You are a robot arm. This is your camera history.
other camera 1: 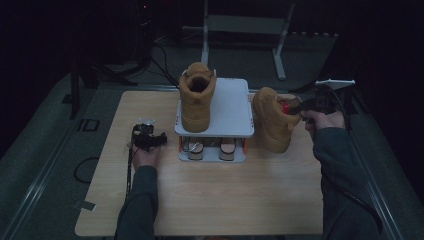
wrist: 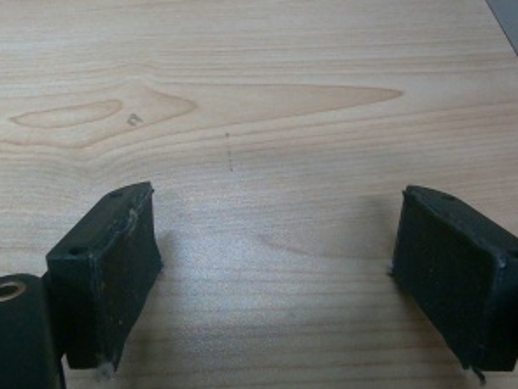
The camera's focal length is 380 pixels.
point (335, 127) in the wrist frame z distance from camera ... 129 mm
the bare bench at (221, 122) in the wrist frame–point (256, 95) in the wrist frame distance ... 17 mm
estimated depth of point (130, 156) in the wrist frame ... 120 mm
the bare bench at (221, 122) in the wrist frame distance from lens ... 128 mm
